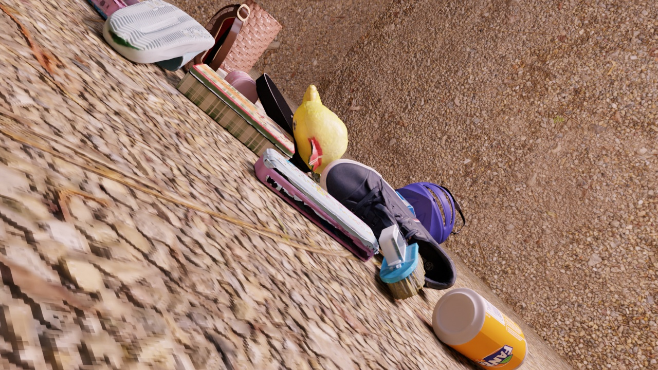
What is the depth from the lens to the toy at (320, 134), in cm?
85.9
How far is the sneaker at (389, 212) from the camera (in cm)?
78.2
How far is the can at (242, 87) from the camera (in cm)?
101.7
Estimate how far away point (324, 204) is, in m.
0.65
